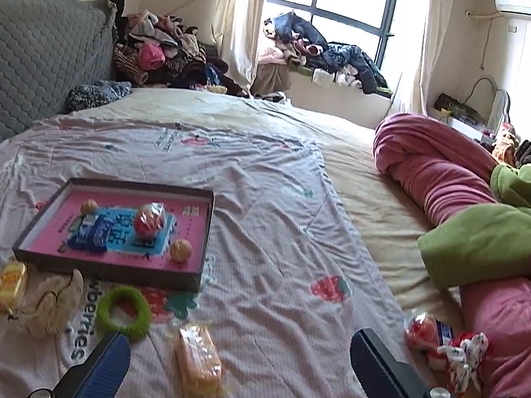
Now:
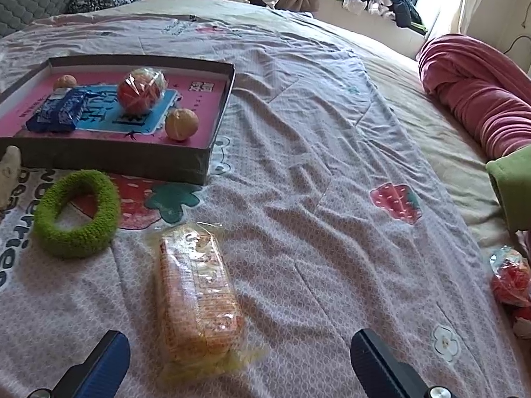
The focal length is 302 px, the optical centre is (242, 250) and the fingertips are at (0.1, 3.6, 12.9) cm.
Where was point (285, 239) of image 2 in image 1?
[249, 325]
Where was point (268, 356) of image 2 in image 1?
[239, 388]
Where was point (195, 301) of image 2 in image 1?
[199, 362]
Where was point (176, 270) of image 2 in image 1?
[189, 347]
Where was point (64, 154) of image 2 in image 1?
[103, 270]
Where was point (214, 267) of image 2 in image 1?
[208, 344]
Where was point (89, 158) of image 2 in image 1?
[120, 274]
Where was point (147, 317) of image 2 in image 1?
[174, 371]
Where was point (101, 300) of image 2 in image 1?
[148, 364]
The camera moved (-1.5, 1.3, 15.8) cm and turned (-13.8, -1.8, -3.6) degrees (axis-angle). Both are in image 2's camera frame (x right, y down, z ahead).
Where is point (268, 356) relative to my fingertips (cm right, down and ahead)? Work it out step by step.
Same point in image 1: (239, 388)
Lens distortion: too large to triangulate
Depth ≈ 16.0 cm
Right of the camera ≈ 1.5 cm
Down from the camera ≈ 5.9 cm
From the fingertips = (right, down, depth) - fingertips = (1.5, 5.9, 16.0) - (0.1, 3.6, 12.9) = (1.4, 2.3, 3.1) cm
Would closing now pinch that exact spot? no
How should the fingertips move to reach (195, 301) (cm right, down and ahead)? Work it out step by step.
Same point in image 1: (199, 362)
Lens distortion: too large to triangulate
Depth ≈ 14.4 cm
Right of the camera = (x - centre x) · depth / focal length = (195 - 242) · 14.4 / 302 = -2.2 cm
Down from the camera = (y - centre y) · depth / focal length = (301 - 250) · 14.4 / 302 = 2.4 cm
From the fingertips = (right, down, depth) - fingertips = (-2.2, 2.4, 14.4) - (0.1, 3.6, 12.9) = (-2.3, -1.2, 1.5) cm
Would closing now pinch that exact spot? no
